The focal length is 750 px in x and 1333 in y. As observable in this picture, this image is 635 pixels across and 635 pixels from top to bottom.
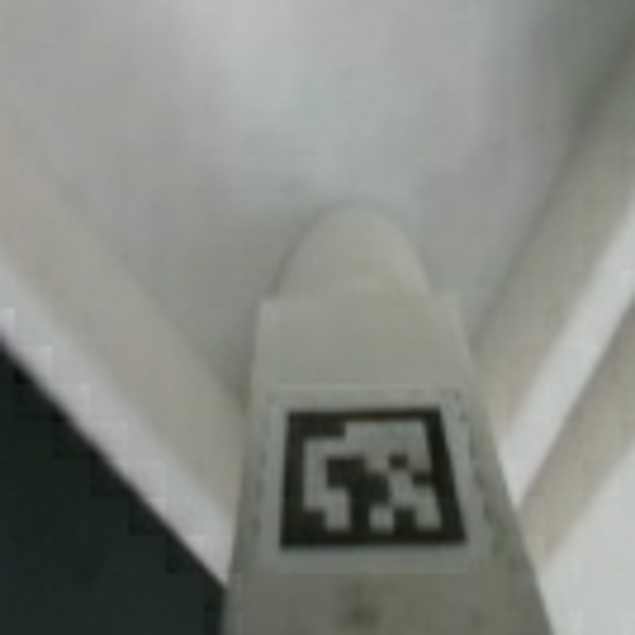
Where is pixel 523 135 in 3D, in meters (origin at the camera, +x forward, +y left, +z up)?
(0.137, -0.038, 0.019)

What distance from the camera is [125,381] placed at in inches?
4.77

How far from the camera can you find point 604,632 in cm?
12.7

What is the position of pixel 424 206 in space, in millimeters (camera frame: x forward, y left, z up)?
(140, -20, 12)

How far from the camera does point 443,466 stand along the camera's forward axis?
0.268ft

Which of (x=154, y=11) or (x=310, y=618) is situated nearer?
(x=310, y=618)

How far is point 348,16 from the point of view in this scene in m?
0.133

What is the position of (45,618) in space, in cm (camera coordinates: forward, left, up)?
(16.0, 5.8, -3.6)

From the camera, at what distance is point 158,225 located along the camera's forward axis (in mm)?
140

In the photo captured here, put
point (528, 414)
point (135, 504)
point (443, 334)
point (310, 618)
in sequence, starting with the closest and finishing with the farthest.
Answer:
point (310, 618) → point (443, 334) → point (528, 414) → point (135, 504)

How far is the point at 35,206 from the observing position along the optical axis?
0.129 metres

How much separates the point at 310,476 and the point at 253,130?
0.063 m

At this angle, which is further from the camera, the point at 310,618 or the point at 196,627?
the point at 196,627

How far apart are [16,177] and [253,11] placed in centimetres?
4.4

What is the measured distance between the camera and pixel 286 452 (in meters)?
0.085

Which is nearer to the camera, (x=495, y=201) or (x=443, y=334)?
(x=443, y=334)

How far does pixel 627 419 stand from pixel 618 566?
0.047ft

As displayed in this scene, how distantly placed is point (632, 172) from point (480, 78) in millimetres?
29

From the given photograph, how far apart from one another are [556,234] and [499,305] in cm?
1.4

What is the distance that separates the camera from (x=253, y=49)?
13.4 cm

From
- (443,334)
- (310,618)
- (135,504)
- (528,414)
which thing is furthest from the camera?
(135,504)

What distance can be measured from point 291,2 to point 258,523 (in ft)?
0.230

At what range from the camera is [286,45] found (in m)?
0.134
